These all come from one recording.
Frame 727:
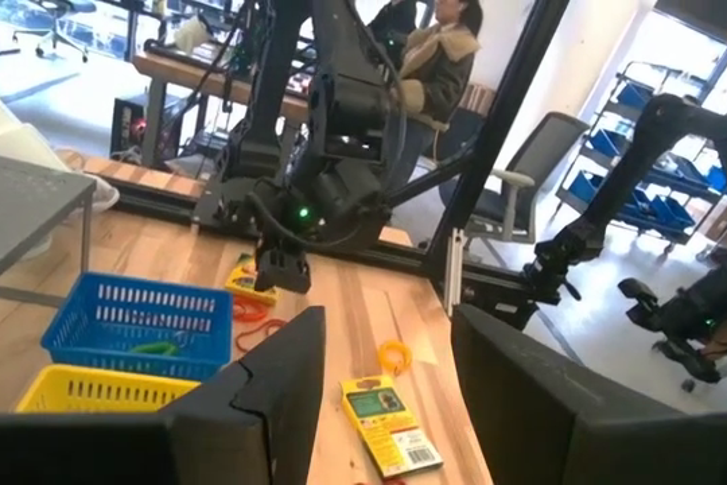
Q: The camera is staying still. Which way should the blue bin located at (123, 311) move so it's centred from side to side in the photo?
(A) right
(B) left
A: A
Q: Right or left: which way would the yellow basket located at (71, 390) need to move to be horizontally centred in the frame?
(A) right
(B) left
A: A
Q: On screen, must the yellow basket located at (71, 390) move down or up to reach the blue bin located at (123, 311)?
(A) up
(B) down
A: A
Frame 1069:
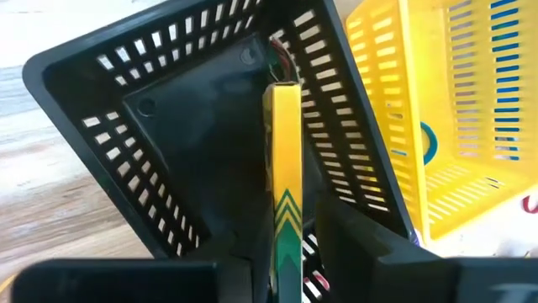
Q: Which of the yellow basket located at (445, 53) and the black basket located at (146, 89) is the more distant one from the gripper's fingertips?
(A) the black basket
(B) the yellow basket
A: B
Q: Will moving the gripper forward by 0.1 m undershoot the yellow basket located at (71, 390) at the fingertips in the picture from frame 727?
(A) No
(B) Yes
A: B
